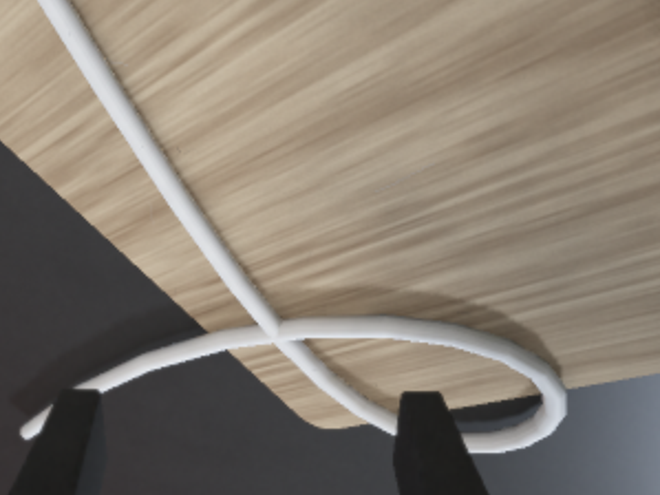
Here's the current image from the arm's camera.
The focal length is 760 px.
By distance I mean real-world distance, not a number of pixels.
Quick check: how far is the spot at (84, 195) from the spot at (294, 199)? 2.3 inches
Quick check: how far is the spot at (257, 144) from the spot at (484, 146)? 1.9 inches
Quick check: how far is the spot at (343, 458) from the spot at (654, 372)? 4.2 inches
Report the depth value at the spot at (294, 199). 6.7 inches
